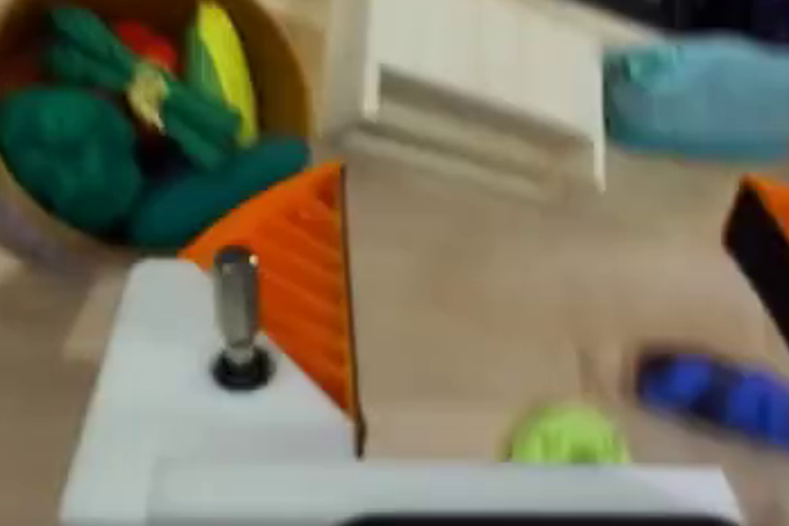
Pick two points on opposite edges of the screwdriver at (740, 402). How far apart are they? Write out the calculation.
Actual size ≈ 5.5 cm
Endpoints: (730, 436), (753, 363)
Size in the image = √((753 − 730)² + (436 − 363)²) = 77 px
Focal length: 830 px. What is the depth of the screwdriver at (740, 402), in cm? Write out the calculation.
Distance = focal length × actual size / size in the image = 830 × 5.5 / 77 = 59.3 cm
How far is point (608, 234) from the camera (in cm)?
59.3
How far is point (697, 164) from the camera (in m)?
0.668
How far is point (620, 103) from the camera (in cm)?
59.1
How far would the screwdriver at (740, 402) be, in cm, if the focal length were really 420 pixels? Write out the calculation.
Distance = focal length × actual size / size in the image = 420 × 5.5 / 77 = 30.0 cm
